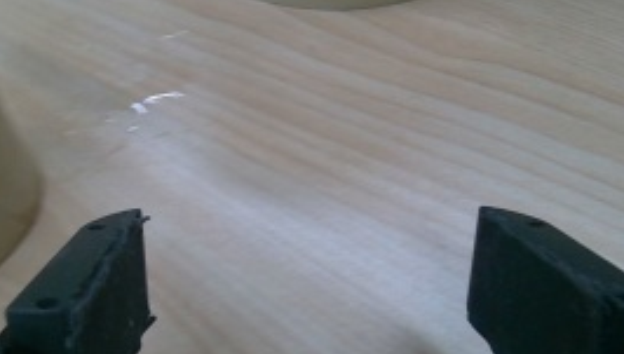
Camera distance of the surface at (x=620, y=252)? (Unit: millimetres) 134
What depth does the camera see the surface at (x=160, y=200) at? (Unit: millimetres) 138
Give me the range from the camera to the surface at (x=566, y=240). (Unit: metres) 0.080
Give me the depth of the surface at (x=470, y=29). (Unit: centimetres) 18.0
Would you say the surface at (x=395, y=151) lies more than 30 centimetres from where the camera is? No.
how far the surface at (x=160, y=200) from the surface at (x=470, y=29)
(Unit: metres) 0.118
